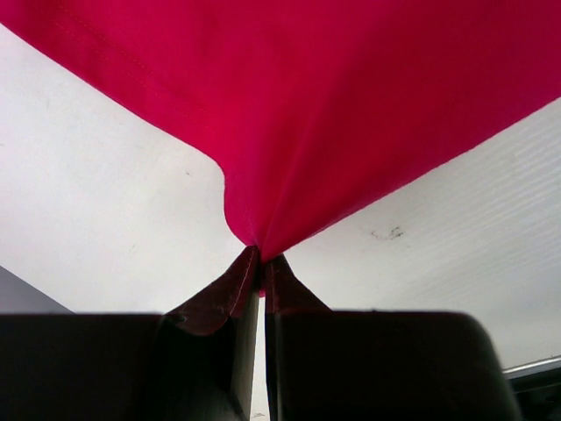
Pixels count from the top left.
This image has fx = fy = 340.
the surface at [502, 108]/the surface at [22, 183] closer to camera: the surface at [502, 108]
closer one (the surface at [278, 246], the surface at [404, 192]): the surface at [278, 246]
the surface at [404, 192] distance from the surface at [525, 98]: 2.4 inches
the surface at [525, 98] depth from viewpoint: 5.2 inches
